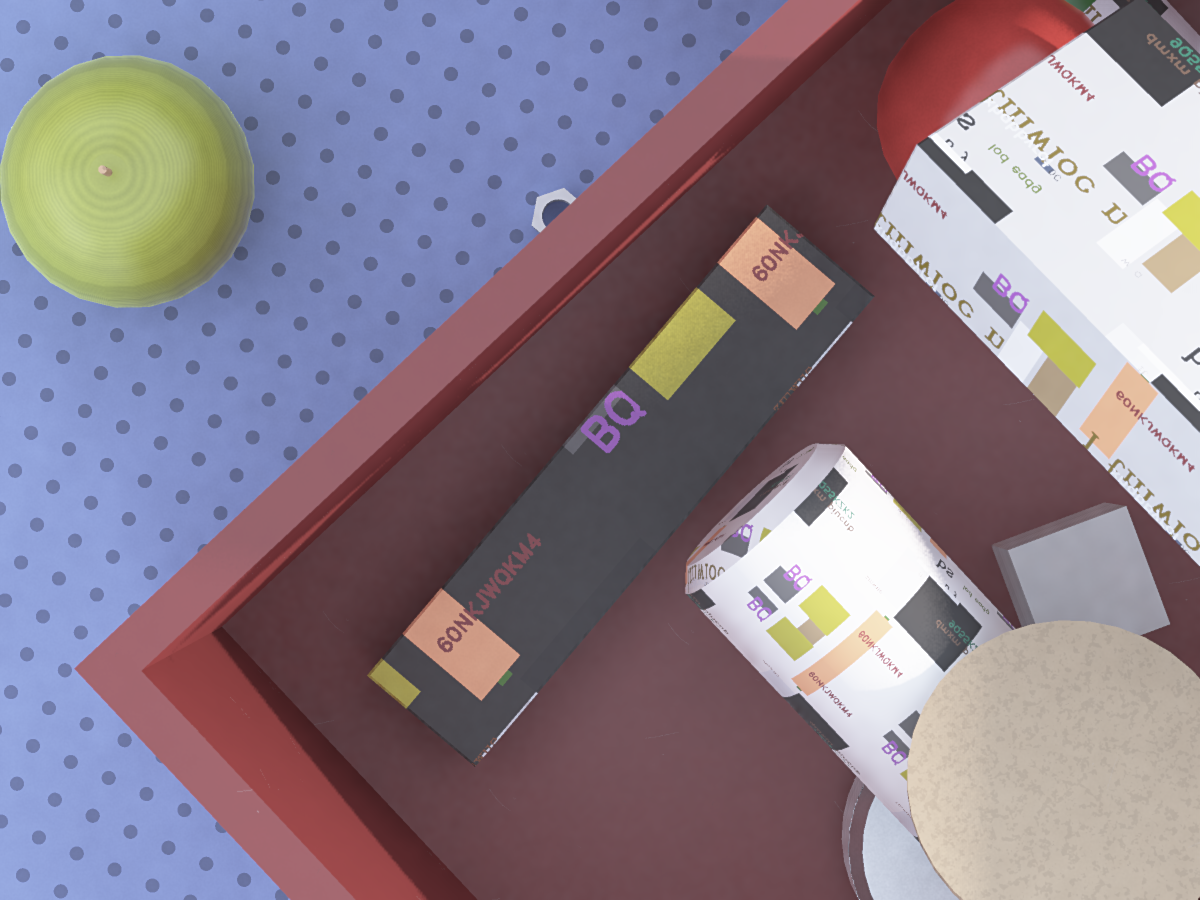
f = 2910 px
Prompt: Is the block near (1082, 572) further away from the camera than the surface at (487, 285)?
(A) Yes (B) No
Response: A

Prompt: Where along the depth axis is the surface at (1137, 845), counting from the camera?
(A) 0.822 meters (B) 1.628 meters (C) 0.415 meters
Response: A

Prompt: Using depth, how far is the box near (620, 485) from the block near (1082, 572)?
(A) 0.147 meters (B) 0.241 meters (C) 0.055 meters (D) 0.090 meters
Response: A

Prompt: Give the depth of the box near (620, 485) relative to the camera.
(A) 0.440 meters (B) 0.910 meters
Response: B

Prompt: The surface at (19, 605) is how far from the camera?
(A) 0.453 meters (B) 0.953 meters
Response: B

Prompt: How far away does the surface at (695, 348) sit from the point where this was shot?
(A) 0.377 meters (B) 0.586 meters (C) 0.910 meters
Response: C

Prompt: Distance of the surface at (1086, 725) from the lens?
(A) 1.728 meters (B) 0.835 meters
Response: B

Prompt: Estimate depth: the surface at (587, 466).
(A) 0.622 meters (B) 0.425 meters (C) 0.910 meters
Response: C

